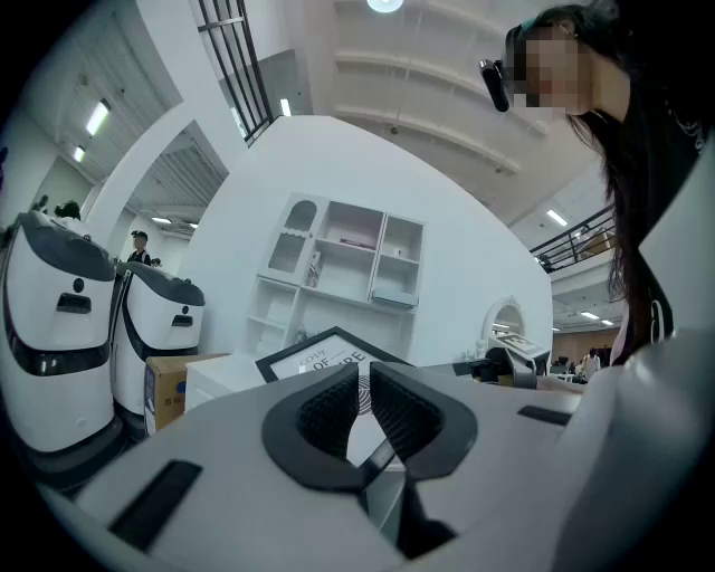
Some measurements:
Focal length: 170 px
**Estimate the camera's range to point (331, 317).
a) 54.6 centimetres
b) 259.2 centimetres
c) 564.9 centimetres
d) 118.9 centimetres**
d

**Please tell me the depth of point (234, 219) as seen from the camera.
a) 89.1 centimetres
b) 36.3 centimetres
c) 139.6 centimetres
d) 56.9 centimetres**
c

**Which object has the greater depth, point (256, 285) or point (492, 188)?
a) point (256, 285)
b) point (492, 188)**
b

**How far into the scene is point (276, 314), counting from the camera?
a) 118.2 centimetres
b) 233.0 centimetres**
a

**how far away is point (440, 277) from the camera in this shot
a) 75.3 centimetres
b) 128.9 centimetres
c) 220.4 centimetres**
b

